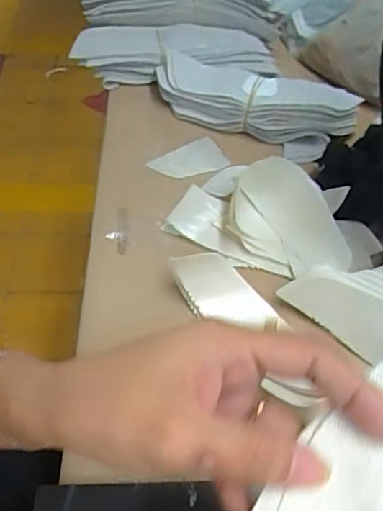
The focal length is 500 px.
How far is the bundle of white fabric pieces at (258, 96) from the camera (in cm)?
52.3
